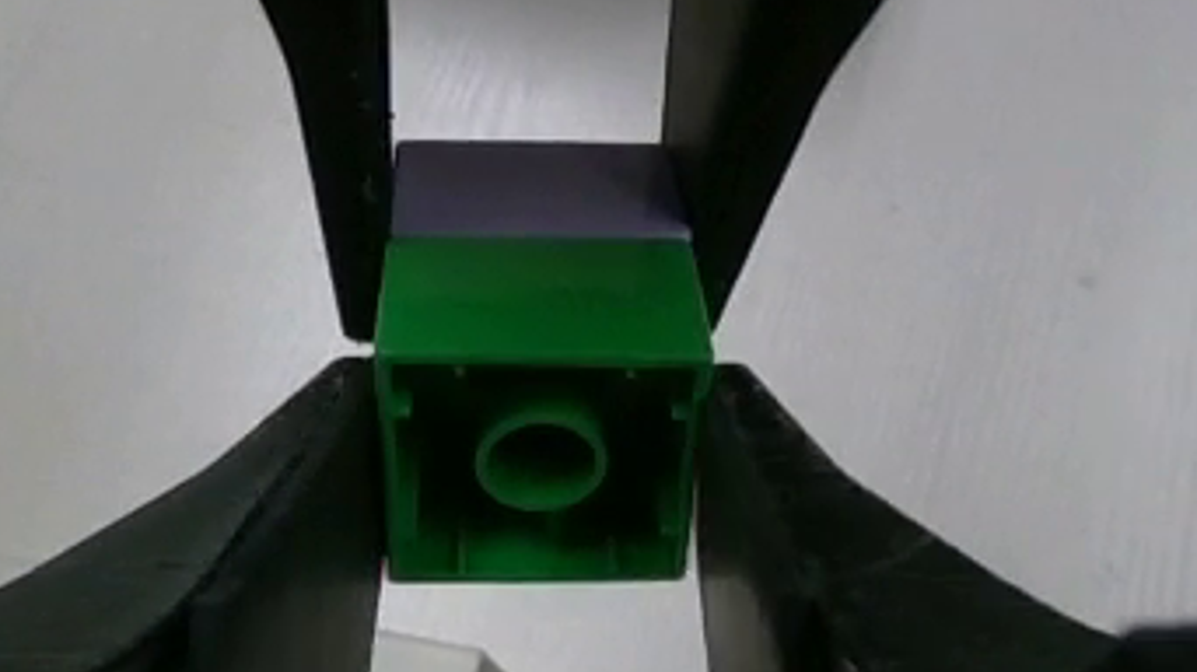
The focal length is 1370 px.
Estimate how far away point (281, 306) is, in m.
0.41
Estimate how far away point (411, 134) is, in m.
0.44
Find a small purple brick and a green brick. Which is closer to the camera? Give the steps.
Small purple brick: pixel (523, 190), depth ≈ 14.9 cm
Green brick: pixel (547, 365), depth ≈ 12.9 cm
Compare the depths: 12.9 < 14.9
Answer: green brick
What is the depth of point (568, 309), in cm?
13.4
